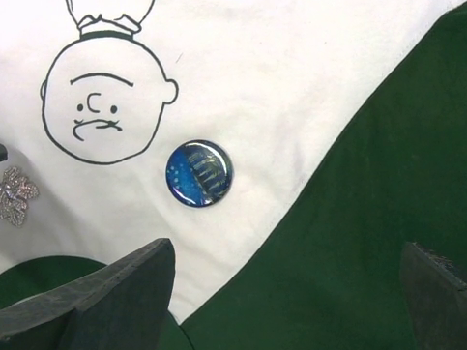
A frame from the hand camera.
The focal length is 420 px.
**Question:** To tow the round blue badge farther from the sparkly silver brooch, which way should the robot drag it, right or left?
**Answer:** right

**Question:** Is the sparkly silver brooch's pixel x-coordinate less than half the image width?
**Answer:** yes

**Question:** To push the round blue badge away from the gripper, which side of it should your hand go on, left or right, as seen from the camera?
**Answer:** right

